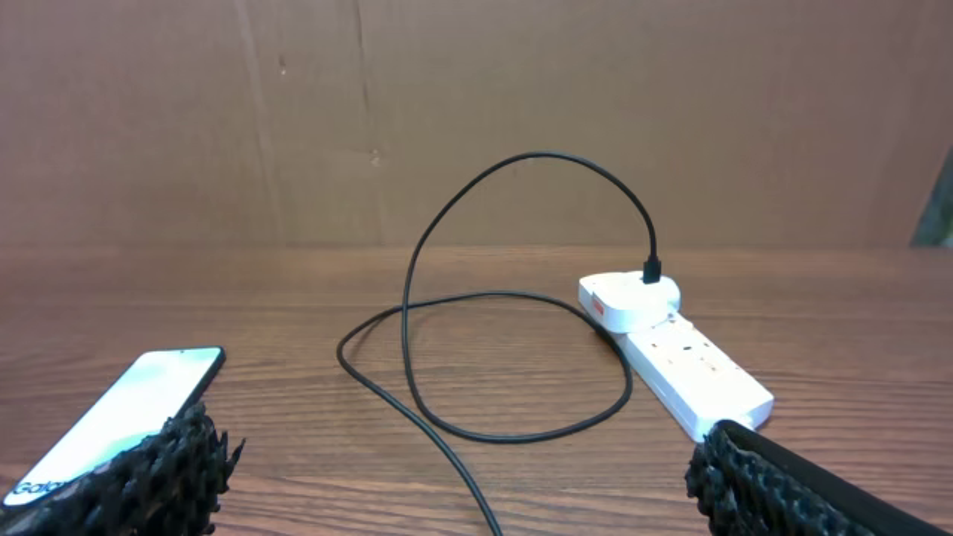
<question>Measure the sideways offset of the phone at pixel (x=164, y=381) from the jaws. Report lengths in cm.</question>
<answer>left 25.3 cm</answer>
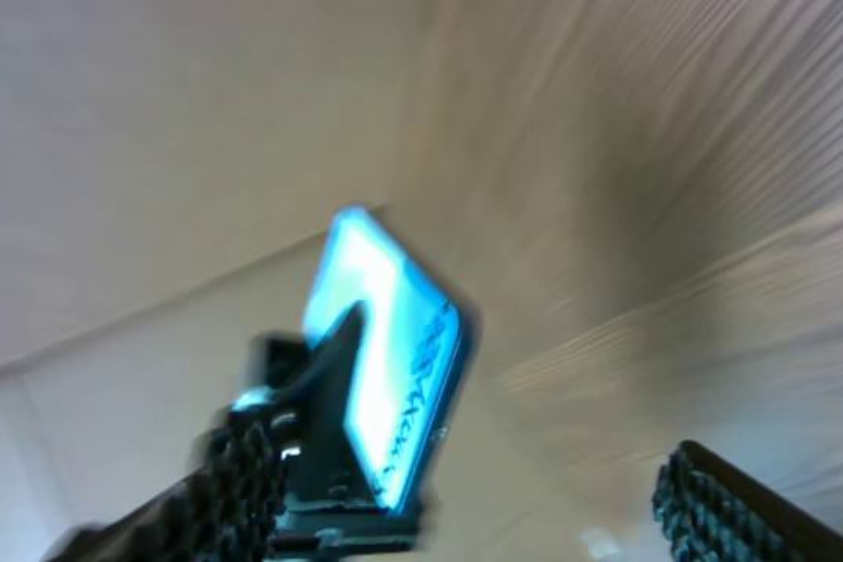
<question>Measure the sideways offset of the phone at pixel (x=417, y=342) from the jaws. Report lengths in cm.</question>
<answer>left 2.3 cm</answer>
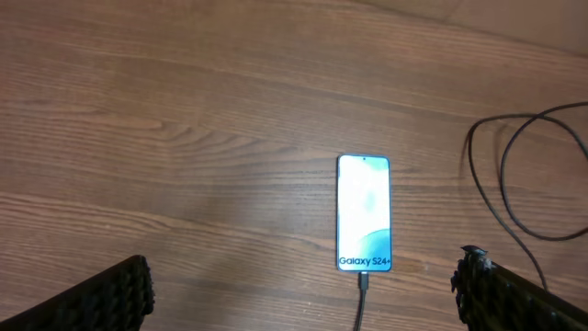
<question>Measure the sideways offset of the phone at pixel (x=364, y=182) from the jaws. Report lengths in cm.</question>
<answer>right 9.6 cm</answer>
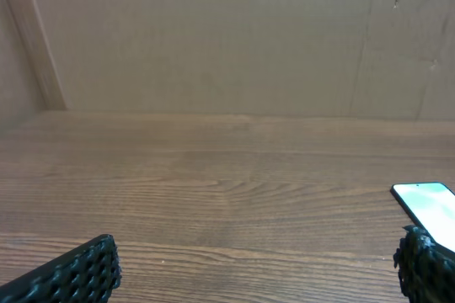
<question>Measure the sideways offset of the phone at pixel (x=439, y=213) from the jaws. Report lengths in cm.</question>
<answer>right 23.0 cm</answer>
